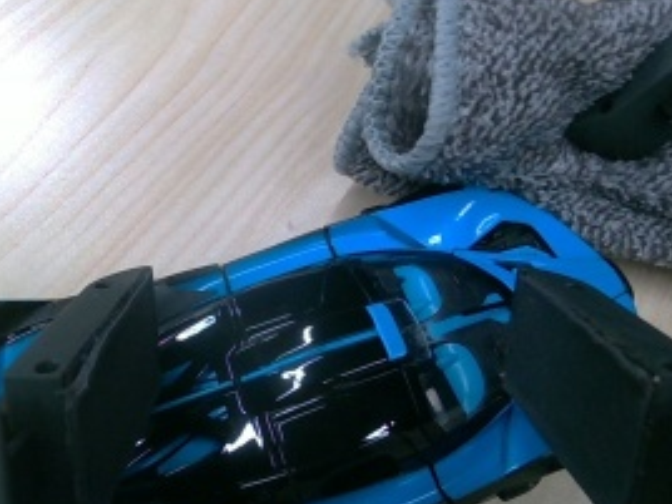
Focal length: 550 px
Input: Range to point x=392, y=319? Roughly is fine.
Output: ~4 inches.
Input: Find the distance between point x=314, y=38 and the camera. Roughly is fine.
Output: ~8 inches.
Input: Estimate how far from the lens point x=236, y=344 is. Roughly is fine.
Output: ~4 inches.
